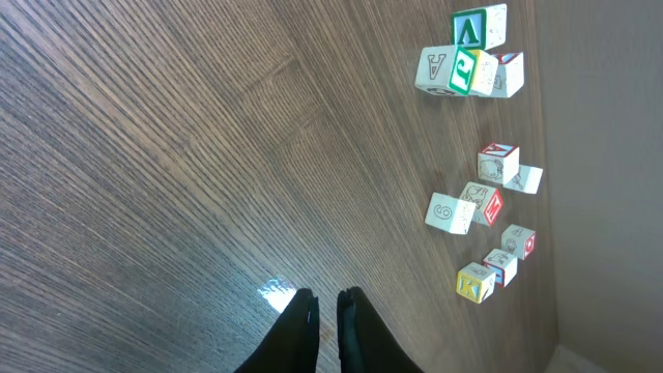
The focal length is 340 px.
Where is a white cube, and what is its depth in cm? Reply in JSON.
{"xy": [450, 212], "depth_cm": 29.3}
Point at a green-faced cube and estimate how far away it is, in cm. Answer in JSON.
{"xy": [480, 22], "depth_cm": 25.3}
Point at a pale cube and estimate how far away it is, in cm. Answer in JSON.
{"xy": [519, 237], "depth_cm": 42.2}
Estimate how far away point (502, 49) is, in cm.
32.8
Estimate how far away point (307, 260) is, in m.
0.232
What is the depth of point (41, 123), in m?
0.129
